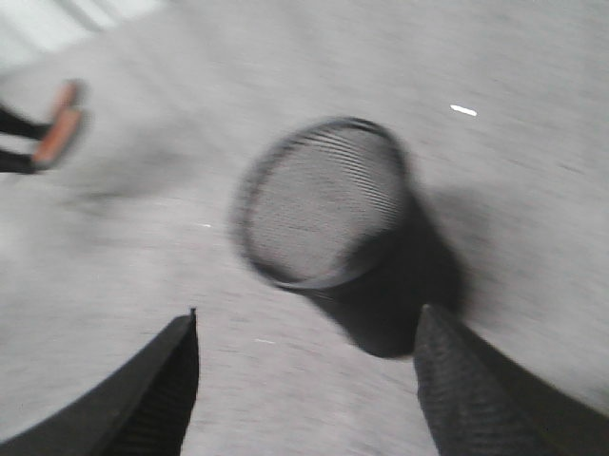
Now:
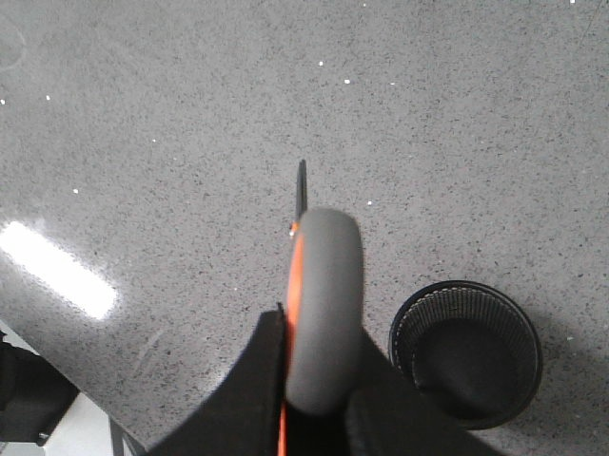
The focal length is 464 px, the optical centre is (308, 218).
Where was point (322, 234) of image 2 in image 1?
moved
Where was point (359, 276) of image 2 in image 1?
moved
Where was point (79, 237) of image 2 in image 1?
out of view
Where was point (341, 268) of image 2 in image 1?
moved
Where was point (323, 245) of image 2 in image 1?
moved
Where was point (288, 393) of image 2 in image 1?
on the gripper
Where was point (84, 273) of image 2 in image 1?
out of view
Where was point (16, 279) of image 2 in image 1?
out of view
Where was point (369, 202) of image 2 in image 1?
hidden
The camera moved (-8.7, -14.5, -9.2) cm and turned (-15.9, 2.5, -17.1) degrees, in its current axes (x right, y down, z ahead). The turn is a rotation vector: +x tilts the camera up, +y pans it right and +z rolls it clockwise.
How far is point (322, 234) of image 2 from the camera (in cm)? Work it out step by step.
Same point in image 1: it moved, so can't triangulate
Estimated depth ~ 7.9 cm
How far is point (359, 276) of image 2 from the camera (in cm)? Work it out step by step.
Same point in image 1: it moved, so can't triangulate
Estimated depth ~ 7.5 cm
